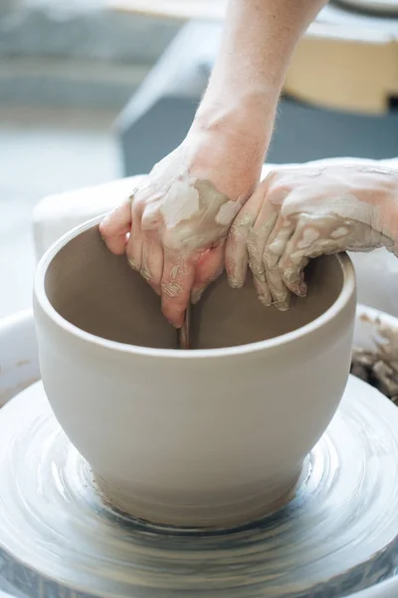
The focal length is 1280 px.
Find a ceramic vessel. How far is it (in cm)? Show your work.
Pixel: (198, 395)
Edges: (40, 341), (329, 419)
Size in pixels = √((329 - 40)² + (419 - 341)²) = 299 px
Actual size ≈ 22.5 cm
Depth = focal length × actual size / size in pixels = 1280 × 22.5 / 299 = 96.3 cm
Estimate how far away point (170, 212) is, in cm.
106.0
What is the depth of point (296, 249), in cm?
103.3
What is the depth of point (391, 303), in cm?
134.9
